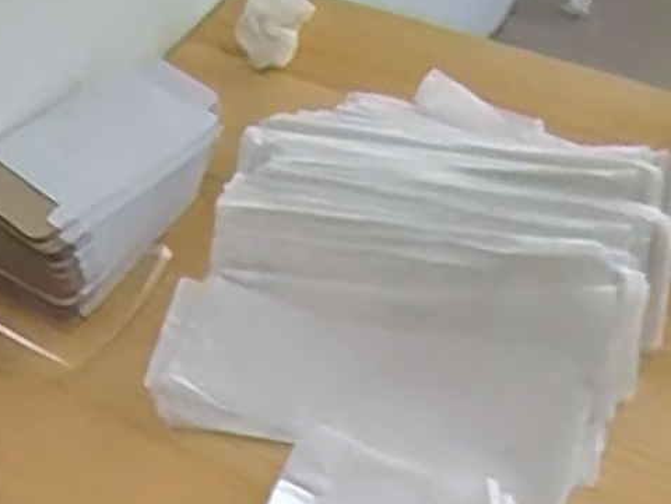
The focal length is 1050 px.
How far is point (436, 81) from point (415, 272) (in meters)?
0.195

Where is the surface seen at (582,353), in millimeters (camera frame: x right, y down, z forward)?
(142, 58, 602)

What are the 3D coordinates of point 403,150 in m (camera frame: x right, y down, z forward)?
(0.045, -0.068, 0.704)

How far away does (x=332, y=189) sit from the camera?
2.213 ft

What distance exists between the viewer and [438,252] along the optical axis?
0.645 metres

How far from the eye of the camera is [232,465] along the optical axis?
1.973 ft

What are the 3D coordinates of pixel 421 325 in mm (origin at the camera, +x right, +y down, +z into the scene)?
(52, 44, 631)

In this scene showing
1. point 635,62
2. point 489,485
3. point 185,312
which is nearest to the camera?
point 489,485

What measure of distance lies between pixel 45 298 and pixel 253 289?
0.137 m

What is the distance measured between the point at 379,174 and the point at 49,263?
220 millimetres

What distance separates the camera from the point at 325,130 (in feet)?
2.378

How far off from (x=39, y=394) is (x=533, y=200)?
1.068 ft

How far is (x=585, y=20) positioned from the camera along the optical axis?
64.01 inches

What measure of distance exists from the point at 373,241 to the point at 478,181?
0.082 metres

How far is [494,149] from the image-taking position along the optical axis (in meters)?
0.711

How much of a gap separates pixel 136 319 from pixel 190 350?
2.51 inches

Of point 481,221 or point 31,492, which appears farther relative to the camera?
point 481,221

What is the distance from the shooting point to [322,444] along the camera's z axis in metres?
0.607

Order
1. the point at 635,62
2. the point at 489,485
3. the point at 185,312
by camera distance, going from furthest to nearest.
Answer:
the point at 635,62, the point at 185,312, the point at 489,485

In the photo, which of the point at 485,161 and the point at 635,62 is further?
the point at 635,62

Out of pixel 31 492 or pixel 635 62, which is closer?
pixel 31 492

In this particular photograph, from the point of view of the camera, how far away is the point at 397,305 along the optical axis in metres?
0.637

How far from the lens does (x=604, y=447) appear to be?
1.992ft
